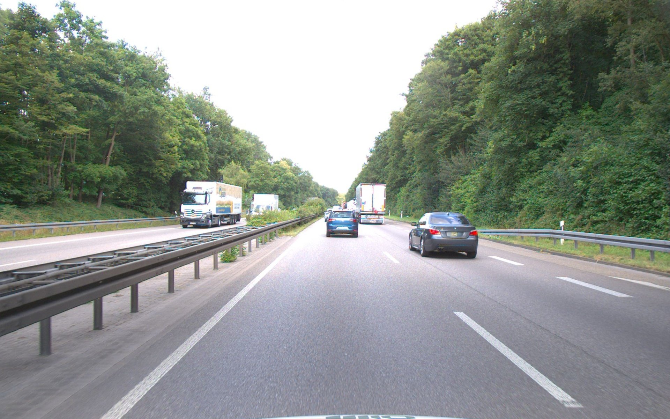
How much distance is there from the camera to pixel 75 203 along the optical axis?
44523mm

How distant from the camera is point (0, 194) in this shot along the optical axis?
113 feet

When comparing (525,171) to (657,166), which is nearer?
(657,166)

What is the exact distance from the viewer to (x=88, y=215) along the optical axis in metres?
45.7

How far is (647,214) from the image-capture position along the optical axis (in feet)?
68.7

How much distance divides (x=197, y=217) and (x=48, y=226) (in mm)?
17105

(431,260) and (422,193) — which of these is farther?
(422,193)

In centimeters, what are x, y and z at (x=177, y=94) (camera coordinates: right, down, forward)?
(-1873, -1229, 6488)

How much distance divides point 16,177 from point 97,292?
35.5 metres

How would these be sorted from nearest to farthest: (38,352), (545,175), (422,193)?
(38,352), (545,175), (422,193)

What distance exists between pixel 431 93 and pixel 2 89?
1560 inches

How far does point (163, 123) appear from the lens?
190ft

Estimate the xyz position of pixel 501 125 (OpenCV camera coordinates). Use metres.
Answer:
(10.34, -4.95, 36.16)

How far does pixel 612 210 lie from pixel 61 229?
103 ft

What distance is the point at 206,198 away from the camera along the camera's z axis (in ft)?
166

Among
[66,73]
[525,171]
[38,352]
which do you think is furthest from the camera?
[66,73]

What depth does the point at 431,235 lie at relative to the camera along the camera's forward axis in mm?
17390

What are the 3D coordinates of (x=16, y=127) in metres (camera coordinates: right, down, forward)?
(-20.13, -4.67, 35.05)

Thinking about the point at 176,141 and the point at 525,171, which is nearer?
the point at 525,171

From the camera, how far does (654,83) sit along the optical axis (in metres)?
22.1

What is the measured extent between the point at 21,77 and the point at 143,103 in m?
9.03

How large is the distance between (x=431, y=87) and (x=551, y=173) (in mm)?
30482

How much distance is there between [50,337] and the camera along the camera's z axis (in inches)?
279
